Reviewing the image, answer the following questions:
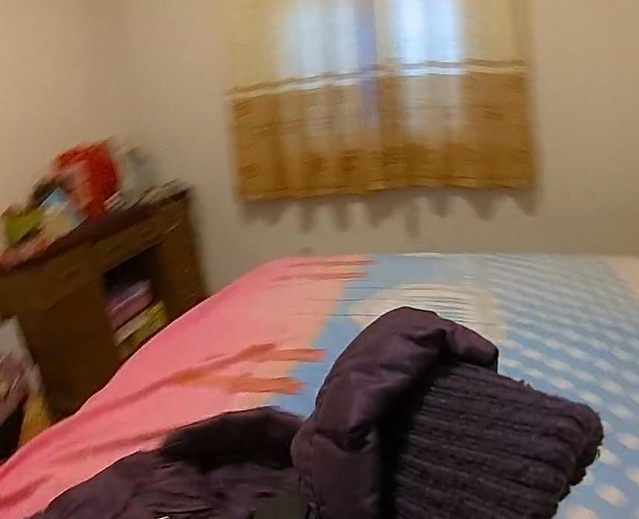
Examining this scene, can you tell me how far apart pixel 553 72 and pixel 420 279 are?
1.274m

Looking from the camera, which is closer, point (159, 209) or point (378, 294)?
point (378, 294)

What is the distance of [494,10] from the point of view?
1706mm

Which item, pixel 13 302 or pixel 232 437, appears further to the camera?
pixel 13 302

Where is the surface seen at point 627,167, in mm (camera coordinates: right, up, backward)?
(1371, 489, -1714)

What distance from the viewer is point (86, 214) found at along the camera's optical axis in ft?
7.019

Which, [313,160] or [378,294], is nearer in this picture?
[378,294]

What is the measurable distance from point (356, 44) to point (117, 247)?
1.421m

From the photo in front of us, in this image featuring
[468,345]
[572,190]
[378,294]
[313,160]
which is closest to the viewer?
[468,345]

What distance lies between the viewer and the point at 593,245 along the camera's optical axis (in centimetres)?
187.7

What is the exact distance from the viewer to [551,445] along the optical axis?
0.209 feet

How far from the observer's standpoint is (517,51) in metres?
1.729

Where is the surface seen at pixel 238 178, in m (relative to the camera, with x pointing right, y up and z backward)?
(-0.428, 0.431, -2.342)

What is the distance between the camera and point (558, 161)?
6.019ft

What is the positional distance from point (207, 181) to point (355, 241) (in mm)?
899

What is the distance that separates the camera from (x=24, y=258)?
59.60 inches

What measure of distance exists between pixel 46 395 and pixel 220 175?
4.671 ft

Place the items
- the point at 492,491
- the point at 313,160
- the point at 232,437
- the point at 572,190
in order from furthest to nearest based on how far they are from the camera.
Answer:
the point at 313,160, the point at 572,190, the point at 232,437, the point at 492,491

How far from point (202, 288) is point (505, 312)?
6.510ft

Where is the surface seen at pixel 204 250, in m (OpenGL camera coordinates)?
(-0.675, 0.068, -2.616)

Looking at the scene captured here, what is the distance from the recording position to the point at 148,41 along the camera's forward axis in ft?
7.604

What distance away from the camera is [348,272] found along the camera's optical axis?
137.1cm

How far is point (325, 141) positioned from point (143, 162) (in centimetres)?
110.0
